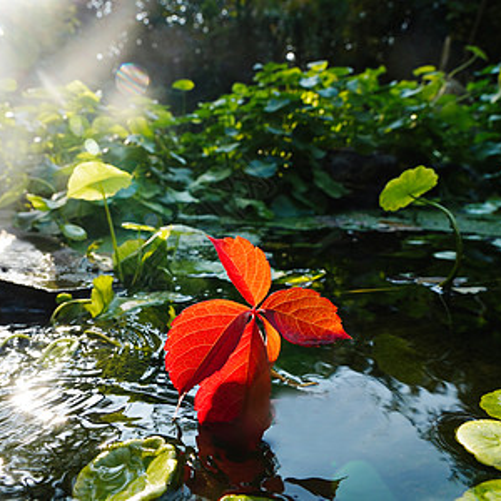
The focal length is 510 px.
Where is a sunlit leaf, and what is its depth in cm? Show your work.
Location: (239, 386)
Edges: (227, 421), (256, 324)
Size in pixels = sqrt((256 - 227)^2 + (421 - 324)^2) = 101 px
Actual size: about 5.9 cm
Distance = focal length * actual size / size in pixels = 510 * 5.9 / 101 = 29.8 cm
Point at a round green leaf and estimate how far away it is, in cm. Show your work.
Location: (96, 181)
Edges: (67, 186), (131, 176)
Size in pixels = sqrt((131 - 67)^2 + (186 - 176)^2) = 65 px
Actual size: about 5.6 cm
Distance = focal length * actual size / size in pixels = 510 * 5.6 / 65 = 43.9 cm
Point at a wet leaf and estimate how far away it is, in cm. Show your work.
Location: (244, 268)
Edges: (226, 239), (264, 296)
Size in pixels = sqrt((264 - 226)^2 + (296 - 239)^2) = 69 px
Actual size: about 3.8 cm
Distance = focal length * actual size / size in pixels = 510 * 3.8 / 69 = 28.1 cm
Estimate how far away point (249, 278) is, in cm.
28.8
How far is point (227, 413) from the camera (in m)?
0.299
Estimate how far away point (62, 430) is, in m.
0.311
